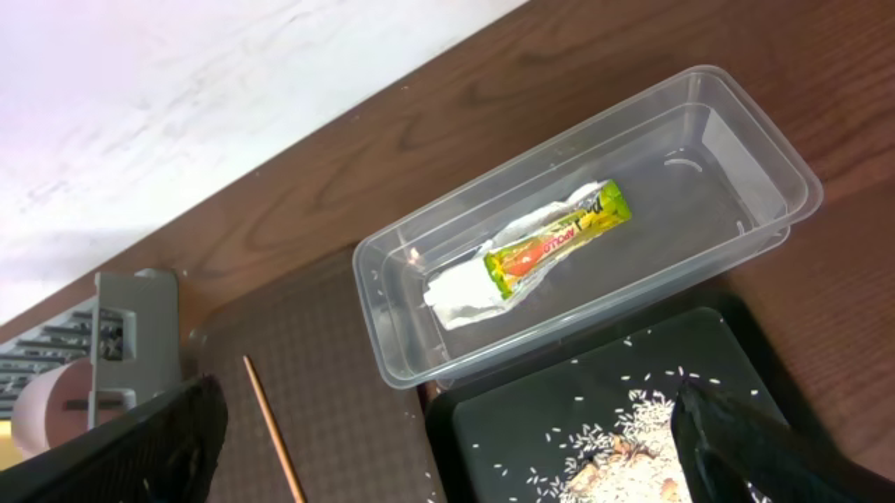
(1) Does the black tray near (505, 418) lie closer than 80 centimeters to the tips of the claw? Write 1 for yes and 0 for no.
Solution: 1
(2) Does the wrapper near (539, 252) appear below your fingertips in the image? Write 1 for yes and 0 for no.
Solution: 0.
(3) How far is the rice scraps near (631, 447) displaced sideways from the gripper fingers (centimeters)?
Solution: 14.9 centimeters to the right, roughly.
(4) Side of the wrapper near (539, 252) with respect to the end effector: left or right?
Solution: Right, as far as I can tell.
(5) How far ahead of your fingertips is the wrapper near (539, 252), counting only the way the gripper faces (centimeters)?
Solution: About 30.0 centimeters, forward only.
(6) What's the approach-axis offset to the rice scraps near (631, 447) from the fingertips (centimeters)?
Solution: Looks like 19.1 centimeters.
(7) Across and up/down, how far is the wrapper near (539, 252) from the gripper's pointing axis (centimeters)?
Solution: It's 8.4 centimeters to the right and 10.1 centimeters down in the gripper's frame.
